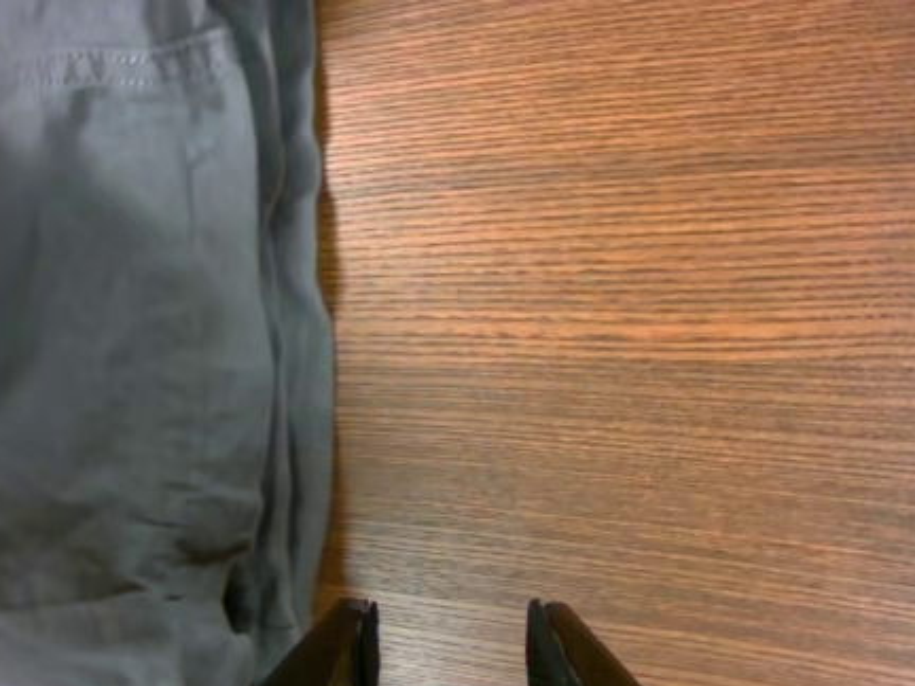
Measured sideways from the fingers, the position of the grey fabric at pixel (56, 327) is 15.5 cm left.
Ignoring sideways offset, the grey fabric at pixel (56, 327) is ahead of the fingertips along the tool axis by 17.7 cm.
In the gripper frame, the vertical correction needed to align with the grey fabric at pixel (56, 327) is 2.1 cm down.
